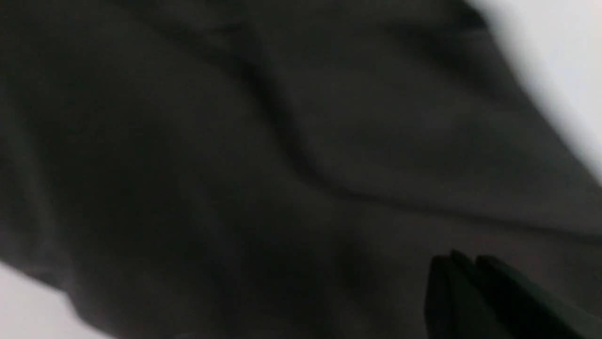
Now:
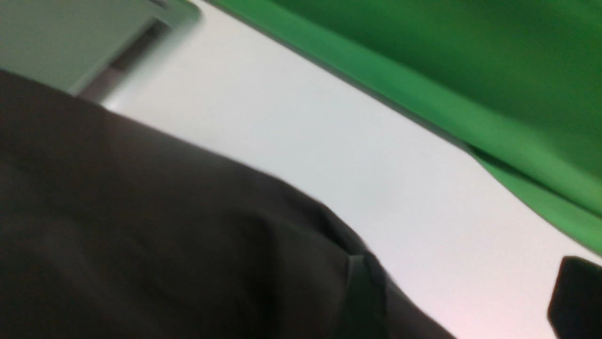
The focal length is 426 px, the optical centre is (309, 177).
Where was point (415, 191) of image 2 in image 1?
out of view
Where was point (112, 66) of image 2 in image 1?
out of view
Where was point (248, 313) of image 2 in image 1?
out of view
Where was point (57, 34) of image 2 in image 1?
out of view
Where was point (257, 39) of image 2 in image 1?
out of view
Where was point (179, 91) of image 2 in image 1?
out of view
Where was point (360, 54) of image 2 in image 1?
out of view
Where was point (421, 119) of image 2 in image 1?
out of view
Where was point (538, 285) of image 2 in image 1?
out of view
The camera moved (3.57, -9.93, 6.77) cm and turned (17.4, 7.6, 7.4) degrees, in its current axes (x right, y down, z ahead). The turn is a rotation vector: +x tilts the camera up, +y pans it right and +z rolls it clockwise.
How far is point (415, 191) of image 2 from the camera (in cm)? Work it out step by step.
In image 1: out of view, so can't triangulate
Estimated depth ≈ 22.3 cm
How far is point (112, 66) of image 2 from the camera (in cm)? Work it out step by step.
In image 1: out of view, so can't triangulate
Estimated depth ≈ 21.9 cm
